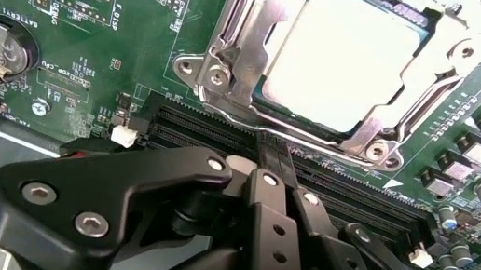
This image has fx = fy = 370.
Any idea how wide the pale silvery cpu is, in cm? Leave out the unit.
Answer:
4.4
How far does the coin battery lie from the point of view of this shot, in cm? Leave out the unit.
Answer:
13.6
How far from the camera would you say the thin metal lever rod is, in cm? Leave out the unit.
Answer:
14.7
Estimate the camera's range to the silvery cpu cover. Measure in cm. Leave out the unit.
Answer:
11.8
